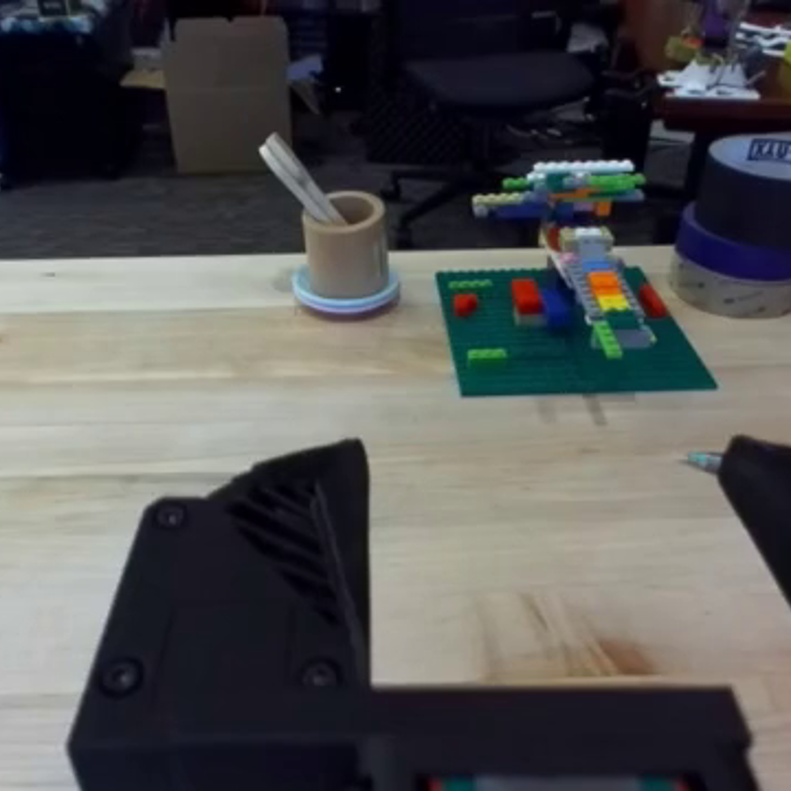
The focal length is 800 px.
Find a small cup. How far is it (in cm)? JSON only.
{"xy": [350, 271], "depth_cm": 55.8}
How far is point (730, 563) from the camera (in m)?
0.386
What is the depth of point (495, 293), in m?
0.591
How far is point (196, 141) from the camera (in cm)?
313.9
